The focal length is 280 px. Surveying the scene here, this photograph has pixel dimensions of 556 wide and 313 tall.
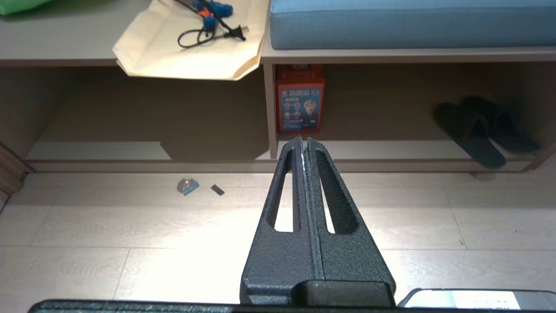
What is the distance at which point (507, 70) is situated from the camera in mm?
954

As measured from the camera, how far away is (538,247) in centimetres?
76.5

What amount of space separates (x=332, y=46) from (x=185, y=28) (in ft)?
1.129

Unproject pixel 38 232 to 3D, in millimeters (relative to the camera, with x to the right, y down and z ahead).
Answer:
(-712, 216, 827)

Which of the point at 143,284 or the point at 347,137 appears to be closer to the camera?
the point at 143,284

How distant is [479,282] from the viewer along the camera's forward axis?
0.715 meters

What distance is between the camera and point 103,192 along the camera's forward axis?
2.943 feet

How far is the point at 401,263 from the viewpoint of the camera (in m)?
0.748

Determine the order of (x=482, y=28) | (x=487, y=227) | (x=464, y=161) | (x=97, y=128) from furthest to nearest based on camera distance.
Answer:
(x=97, y=128) → (x=464, y=161) → (x=487, y=227) → (x=482, y=28)

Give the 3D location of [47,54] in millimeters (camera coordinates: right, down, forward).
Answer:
(-512, -231, 618)

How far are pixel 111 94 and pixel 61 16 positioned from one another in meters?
0.358

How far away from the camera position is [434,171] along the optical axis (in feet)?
2.971

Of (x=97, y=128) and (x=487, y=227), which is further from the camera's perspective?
(x=97, y=128)

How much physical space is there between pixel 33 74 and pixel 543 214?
1633 mm

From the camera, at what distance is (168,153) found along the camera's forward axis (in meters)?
0.892

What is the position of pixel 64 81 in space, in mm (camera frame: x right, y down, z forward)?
(-789, -289, 1027)

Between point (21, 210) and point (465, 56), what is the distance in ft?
4.201

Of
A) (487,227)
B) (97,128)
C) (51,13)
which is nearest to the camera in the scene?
(51,13)

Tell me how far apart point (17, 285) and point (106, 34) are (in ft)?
2.283

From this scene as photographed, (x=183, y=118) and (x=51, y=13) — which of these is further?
(x=183, y=118)

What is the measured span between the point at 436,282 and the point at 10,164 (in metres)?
1.300

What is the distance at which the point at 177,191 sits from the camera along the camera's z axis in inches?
35.17

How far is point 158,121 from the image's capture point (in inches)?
37.84
